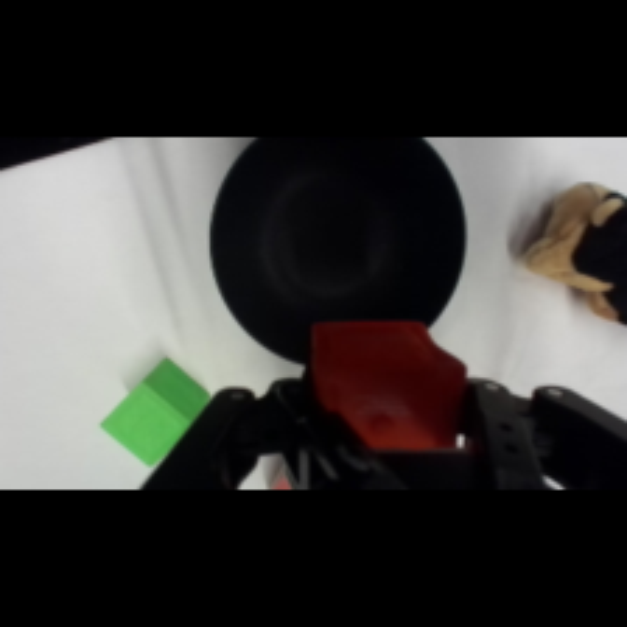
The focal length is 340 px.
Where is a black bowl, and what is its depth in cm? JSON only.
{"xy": [306, 230], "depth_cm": 28.4}
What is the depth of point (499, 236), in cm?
29.0
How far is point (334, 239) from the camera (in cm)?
28.6
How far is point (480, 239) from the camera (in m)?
0.290
